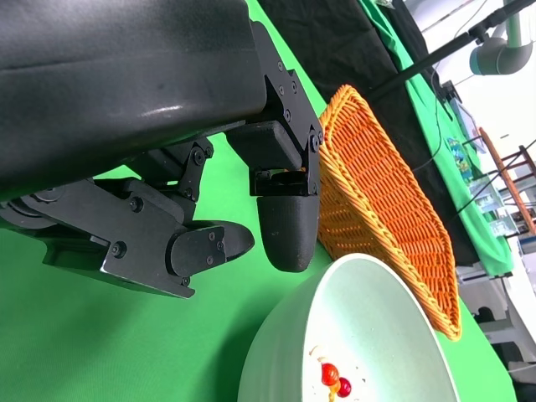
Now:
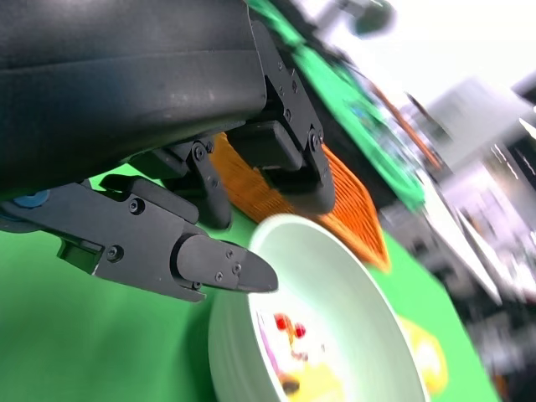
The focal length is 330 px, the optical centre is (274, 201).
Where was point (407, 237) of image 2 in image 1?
[473, 302]
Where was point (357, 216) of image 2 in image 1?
[433, 268]
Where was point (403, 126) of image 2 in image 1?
[506, 181]
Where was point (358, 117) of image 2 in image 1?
[457, 160]
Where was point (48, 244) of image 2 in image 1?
hidden
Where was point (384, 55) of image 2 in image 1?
[502, 101]
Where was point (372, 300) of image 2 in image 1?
[433, 374]
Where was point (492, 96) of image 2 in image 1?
out of view
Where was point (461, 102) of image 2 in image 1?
out of view
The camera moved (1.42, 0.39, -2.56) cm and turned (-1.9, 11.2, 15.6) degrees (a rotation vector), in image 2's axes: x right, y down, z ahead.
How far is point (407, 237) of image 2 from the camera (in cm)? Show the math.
In image 1: (473, 302)
Lens distortion: small
Without the rotation = (473, 302) rotated by (1.9, -11.2, -15.6) degrees = (409, 238)
Shift in x = 409 - 407 = 2 px, too small to triangulate
Depth ≈ 194.0 cm
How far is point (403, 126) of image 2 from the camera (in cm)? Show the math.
In image 1: (506, 181)
Lens distortion: small
Without the rotation = (506, 181) rotated by (1.9, -11.2, -15.6) degrees = (408, 125)
Shift in x = 408 - 403 = 5 px, too small to triangulate
Depth ≈ 103.7 cm
